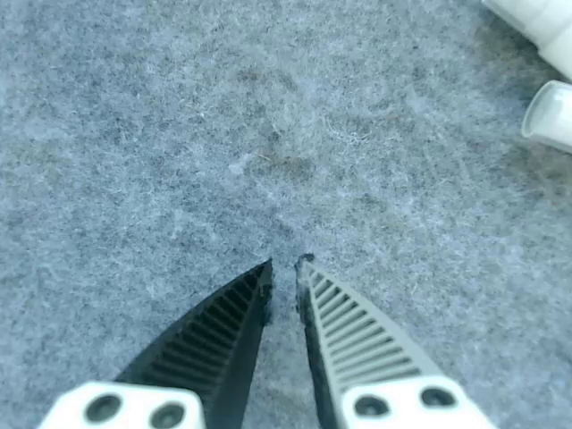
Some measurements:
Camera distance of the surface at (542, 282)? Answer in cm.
Around 12.6 centimeters.
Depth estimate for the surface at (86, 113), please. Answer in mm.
Around 144 millimeters.
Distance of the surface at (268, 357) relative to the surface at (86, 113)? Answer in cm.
Around 10.6 centimeters.
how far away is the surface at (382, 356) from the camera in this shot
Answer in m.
Around 0.087 meters.
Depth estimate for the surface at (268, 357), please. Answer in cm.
Around 13.2 centimeters.
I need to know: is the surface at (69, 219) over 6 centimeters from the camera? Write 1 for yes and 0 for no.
1
